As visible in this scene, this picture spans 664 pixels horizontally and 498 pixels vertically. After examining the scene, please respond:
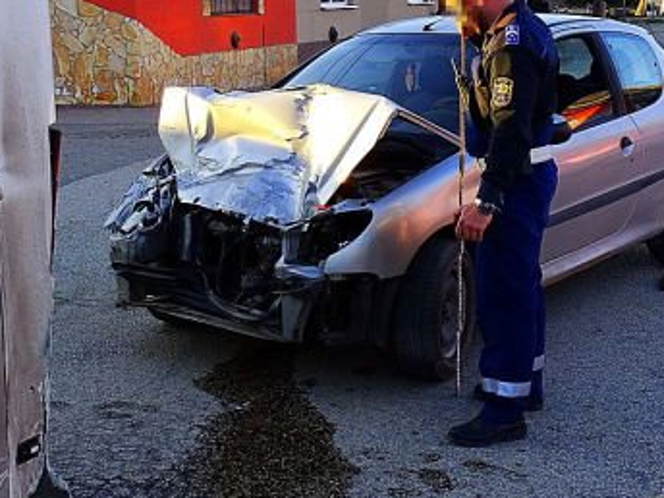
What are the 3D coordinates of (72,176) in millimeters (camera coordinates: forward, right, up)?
(10712, -2465, 694)

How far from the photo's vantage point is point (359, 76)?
6.11 m

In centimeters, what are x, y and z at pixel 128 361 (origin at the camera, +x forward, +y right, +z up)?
(555, -99, -55)

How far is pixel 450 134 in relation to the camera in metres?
5.63

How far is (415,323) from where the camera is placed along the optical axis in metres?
4.95

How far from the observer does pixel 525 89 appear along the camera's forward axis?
169 inches

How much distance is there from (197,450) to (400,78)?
98.0 inches

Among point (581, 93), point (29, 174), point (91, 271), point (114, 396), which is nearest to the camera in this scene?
point (29, 174)

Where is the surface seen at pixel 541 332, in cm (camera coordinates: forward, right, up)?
(469, 88, -35)

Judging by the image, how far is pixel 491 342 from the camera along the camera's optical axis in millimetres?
4557

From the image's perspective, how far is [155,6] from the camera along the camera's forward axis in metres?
16.0

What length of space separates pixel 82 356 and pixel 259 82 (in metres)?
13.8

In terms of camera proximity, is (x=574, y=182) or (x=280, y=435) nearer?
(x=280, y=435)

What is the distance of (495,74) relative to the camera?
4318mm

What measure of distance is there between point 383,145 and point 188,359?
145cm

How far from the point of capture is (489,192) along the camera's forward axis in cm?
433

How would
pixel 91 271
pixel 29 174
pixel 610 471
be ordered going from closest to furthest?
pixel 29 174 → pixel 610 471 → pixel 91 271

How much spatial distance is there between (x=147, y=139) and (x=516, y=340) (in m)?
9.19

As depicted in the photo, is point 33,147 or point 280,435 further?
point 280,435

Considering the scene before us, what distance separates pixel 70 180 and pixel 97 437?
6.20m

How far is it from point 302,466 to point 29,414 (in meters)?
1.50

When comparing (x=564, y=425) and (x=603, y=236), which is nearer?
(x=564, y=425)

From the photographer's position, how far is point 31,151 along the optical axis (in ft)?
9.66
